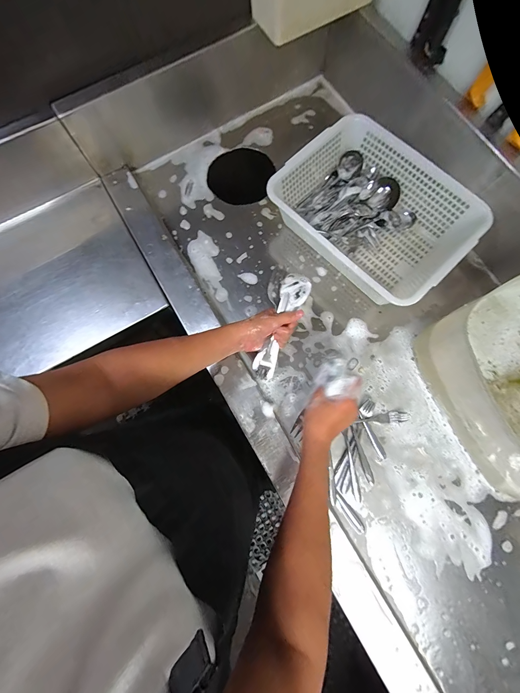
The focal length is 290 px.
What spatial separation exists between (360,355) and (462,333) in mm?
202

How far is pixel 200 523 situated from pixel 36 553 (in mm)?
151

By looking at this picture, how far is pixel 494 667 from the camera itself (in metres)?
0.503

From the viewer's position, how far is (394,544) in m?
0.540

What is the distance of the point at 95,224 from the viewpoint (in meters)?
0.711

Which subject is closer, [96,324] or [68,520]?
[68,520]

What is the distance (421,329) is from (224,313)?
44.2 centimetres

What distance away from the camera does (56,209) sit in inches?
27.78

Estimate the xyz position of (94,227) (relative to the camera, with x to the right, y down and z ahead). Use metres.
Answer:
(-0.413, -0.296, 0.712)

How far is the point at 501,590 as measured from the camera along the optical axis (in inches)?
20.70

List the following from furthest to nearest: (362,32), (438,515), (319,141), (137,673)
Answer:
(362,32) > (319,141) > (438,515) > (137,673)

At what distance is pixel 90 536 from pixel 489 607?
710mm

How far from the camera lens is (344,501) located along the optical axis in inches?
22.00

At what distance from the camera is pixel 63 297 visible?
0.649m

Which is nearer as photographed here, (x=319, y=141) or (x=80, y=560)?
(x=80, y=560)

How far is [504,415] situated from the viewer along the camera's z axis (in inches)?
20.42

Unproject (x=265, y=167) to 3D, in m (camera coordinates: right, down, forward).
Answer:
(0.012, -0.445, 0.707)

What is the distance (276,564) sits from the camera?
35.7 cm

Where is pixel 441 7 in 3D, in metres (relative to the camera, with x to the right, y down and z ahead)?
(0.336, -0.629, 0.530)

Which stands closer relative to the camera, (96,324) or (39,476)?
(39,476)

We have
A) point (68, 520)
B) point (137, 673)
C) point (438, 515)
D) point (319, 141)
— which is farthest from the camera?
point (319, 141)

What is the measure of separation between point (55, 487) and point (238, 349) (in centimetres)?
36.3

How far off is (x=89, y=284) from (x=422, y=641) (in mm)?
977
